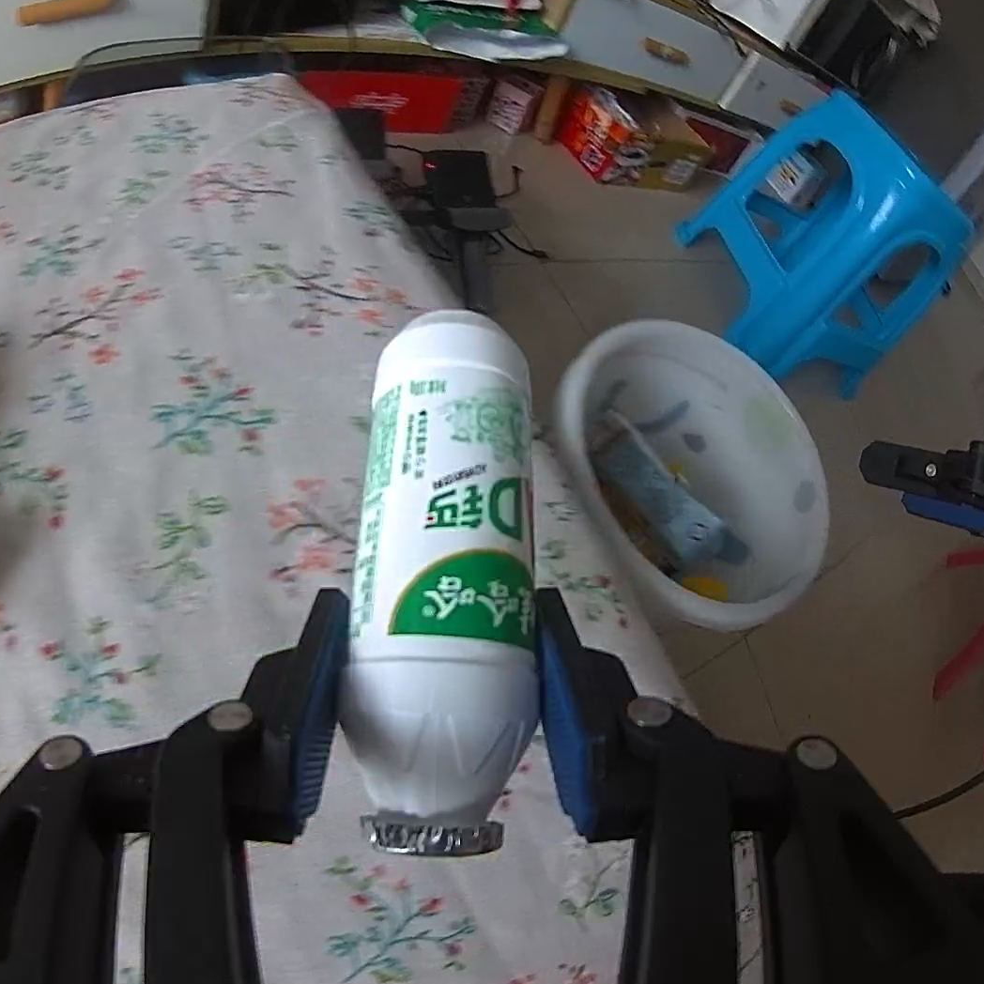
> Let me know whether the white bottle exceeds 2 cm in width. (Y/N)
Y
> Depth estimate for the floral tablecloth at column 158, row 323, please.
22.4 cm
